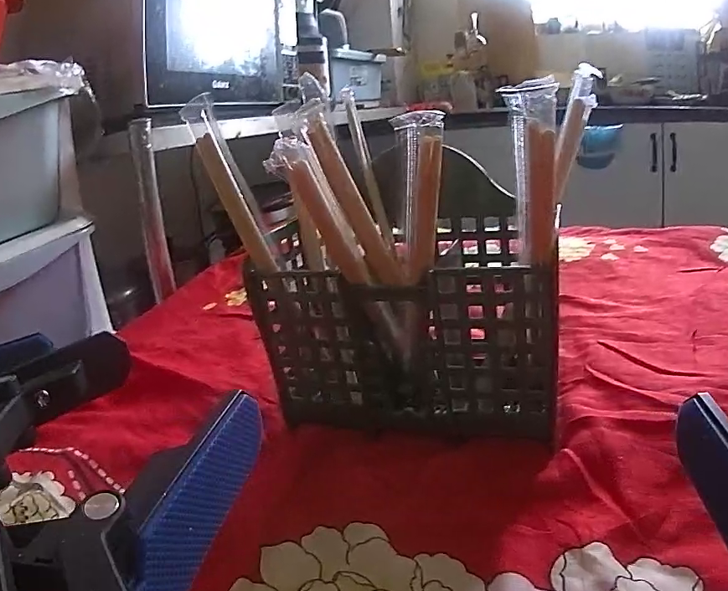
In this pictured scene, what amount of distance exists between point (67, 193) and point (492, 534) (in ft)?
1.992

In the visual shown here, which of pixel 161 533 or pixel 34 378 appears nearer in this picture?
pixel 161 533

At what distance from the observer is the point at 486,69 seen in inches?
73.78

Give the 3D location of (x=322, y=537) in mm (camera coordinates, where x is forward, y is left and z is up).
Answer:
(224, 24, -113)

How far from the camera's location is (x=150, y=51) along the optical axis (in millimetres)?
606

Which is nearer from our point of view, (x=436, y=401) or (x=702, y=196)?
(x=436, y=401)

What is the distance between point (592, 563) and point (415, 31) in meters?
2.206

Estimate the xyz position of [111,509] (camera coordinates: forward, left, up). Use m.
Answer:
(0.074, 0.044, -0.036)

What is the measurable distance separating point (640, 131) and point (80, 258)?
152.9 cm

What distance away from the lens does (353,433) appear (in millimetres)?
307

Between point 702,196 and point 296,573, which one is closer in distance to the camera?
point 296,573

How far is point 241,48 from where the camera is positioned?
0.809m

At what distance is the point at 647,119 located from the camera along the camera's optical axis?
4.447 feet

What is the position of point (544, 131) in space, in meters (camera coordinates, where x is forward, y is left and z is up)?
(0.181, -0.068, 0.063)

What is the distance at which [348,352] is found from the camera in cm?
29.7

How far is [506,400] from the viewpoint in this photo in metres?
0.268

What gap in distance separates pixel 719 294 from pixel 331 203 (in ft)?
1.201

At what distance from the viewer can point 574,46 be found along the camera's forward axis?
1842mm

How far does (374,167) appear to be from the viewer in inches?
12.50

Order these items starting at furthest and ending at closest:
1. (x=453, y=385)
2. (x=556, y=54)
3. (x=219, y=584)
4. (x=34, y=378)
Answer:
(x=556, y=54) > (x=453, y=385) > (x=219, y=584) > (x=34, y=378)

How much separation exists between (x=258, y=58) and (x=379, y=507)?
847mm

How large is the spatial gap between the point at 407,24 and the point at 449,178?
6.437 feet

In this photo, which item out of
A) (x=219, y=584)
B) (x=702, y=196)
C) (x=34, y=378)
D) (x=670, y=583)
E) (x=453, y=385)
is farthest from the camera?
(x=702, y=196)
